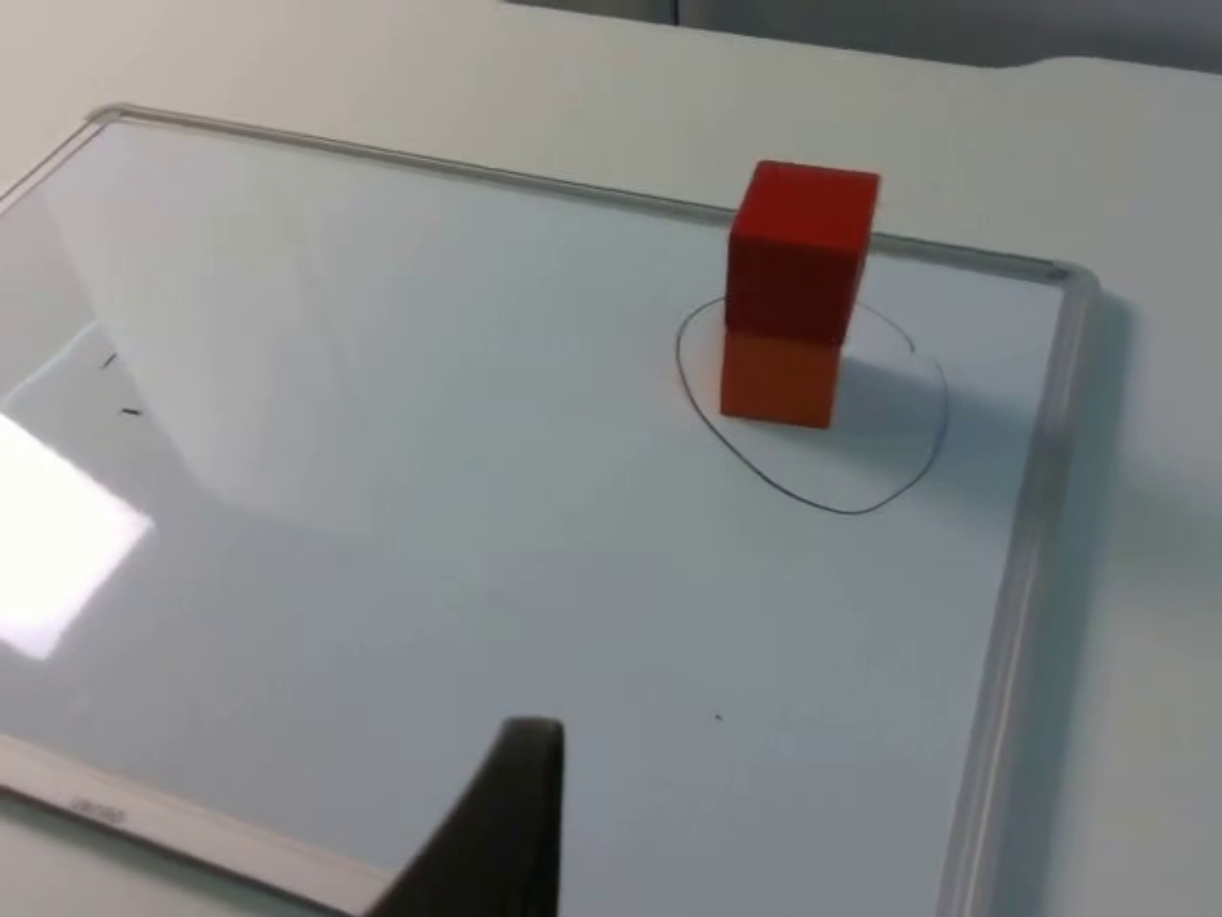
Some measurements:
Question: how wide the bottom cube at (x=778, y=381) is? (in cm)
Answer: roughly 4.8 centimetres

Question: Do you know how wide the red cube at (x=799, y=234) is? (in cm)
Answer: roughly 5.1 centimetres

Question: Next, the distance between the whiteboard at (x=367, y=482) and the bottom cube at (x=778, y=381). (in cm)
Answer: roughly 18.2 centimetres

